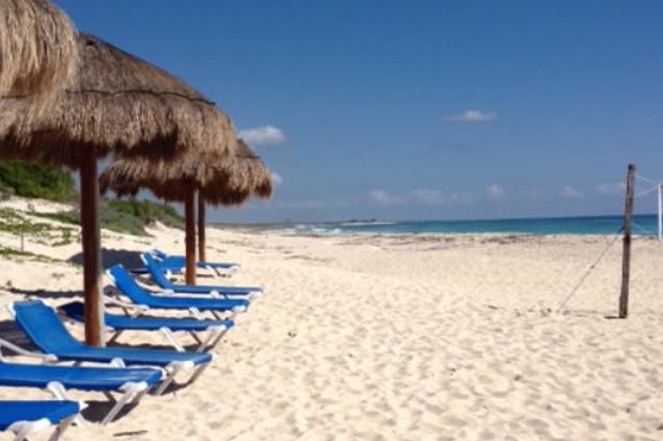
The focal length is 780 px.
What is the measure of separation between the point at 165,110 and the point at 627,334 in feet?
15.7

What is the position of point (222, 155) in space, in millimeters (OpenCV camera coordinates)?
(-945, -559, 6739)

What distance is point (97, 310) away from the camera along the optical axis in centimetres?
585

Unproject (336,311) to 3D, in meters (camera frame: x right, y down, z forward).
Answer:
(0.06, 0.98, 8.47)

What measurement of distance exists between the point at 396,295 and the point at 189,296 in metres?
2.90

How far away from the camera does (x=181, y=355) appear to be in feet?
16.6

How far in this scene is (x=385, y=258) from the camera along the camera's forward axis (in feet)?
73.2

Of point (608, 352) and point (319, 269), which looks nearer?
point (608, 352)

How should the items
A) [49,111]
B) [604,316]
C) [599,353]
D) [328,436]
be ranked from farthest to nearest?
[604,316], [599,353], [49,111], [328,436]

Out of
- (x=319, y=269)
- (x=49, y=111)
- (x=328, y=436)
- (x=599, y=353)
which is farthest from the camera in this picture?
(x=319, y=269)

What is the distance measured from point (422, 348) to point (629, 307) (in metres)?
4.59

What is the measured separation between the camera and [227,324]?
614cm

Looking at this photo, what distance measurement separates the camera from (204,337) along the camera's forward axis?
6849mm

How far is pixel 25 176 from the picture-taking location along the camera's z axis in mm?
24292

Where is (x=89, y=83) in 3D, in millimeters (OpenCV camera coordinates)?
(-1688, -958, 5430)

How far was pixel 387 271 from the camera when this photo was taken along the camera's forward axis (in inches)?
697

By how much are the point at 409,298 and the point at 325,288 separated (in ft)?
4.16

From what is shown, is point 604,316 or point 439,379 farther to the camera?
point 604,316

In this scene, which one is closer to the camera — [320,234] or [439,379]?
[439,379]

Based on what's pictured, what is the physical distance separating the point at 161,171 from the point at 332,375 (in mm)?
4932

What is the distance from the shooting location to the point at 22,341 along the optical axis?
6394 millimetres

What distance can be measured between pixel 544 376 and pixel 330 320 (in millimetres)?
2799

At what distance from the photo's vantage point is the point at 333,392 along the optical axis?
522 centimetres
